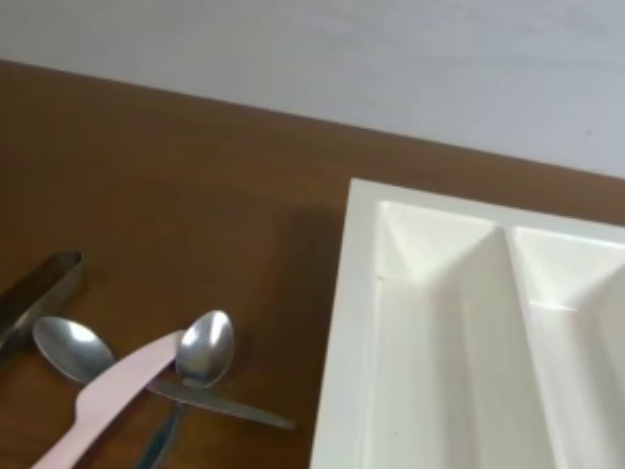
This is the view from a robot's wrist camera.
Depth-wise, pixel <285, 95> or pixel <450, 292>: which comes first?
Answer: pixel <450, 292>
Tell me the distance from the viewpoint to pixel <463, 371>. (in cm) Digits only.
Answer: 36.8
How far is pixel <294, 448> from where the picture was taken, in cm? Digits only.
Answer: 30.5
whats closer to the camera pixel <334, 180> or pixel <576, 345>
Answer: pixel <576, 345>
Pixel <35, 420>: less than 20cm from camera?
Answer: no
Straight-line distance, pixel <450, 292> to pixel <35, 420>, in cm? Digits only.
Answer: 24.1
